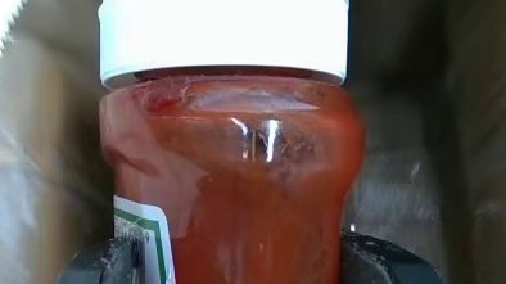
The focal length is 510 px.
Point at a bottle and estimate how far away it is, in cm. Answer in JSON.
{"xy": [233, 133], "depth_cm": 8.1}
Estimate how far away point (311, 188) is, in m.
0.080
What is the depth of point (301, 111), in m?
0.082
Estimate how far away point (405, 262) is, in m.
0.078
